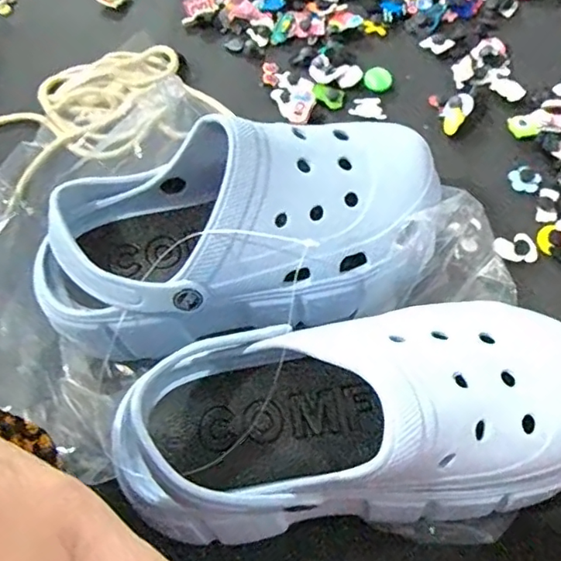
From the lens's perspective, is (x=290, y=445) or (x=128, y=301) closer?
(x=290, y=445)

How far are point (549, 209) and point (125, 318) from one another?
1.034ft

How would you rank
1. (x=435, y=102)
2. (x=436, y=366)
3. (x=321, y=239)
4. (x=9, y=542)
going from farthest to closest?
(x=435, y=102)
(x=321, y=239)
(x=436, y=366)
(x=9, y=542)

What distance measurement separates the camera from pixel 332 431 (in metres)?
0.28

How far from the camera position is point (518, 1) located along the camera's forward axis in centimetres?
53.6

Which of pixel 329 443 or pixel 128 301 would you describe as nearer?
pixel 329 443

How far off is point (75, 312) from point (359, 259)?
16.8 cm

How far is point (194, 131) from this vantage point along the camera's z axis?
1.114ft

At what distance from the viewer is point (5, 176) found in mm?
381

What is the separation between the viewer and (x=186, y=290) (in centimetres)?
31.2

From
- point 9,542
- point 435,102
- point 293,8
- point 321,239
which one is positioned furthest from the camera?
point 293,8

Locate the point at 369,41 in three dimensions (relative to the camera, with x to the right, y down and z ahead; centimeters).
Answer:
(8.5, -22.4, 52.1)

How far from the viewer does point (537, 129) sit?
17.38 inches

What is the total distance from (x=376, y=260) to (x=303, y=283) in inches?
1.85

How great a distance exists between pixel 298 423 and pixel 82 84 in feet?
1.26

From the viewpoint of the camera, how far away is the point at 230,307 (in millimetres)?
331

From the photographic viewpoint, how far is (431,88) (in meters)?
0.49

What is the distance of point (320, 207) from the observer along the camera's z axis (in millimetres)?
331

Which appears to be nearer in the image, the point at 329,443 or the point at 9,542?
the point at 9,542

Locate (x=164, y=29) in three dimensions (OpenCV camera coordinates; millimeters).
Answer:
(-111, -242, 553)

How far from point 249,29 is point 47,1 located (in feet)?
0.77

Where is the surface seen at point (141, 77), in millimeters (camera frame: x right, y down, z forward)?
(-124, -183, 515)

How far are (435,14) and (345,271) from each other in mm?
339
